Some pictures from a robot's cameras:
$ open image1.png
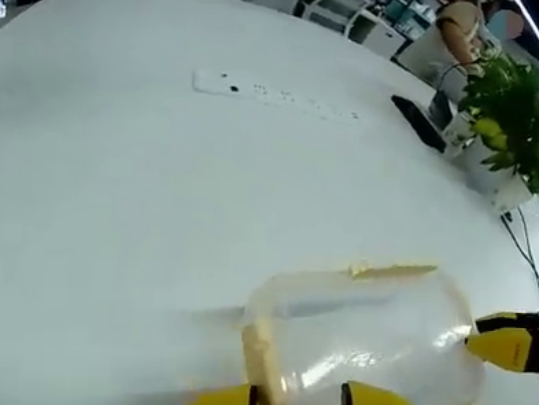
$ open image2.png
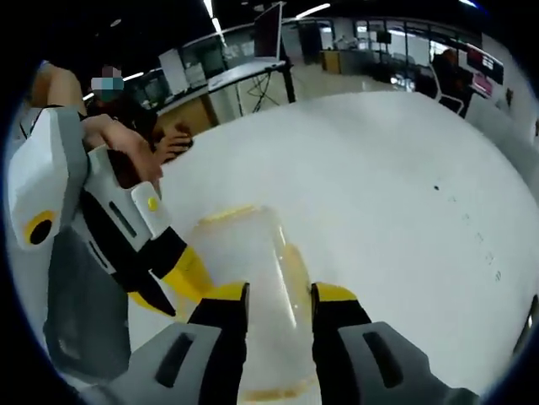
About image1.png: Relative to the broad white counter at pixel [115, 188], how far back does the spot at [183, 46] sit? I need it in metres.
0.179
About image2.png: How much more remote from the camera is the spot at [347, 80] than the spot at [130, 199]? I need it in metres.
3.080
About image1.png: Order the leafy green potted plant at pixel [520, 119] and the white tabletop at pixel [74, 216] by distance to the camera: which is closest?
white tabletop
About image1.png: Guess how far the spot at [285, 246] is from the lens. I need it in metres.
0.235
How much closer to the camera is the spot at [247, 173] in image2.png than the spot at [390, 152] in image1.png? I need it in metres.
0.087
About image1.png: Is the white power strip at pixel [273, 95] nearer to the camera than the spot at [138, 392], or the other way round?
spot at [138, 392]
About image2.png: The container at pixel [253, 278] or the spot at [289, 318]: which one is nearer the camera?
spot at [289, 318]
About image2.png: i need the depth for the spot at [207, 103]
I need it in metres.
1.617
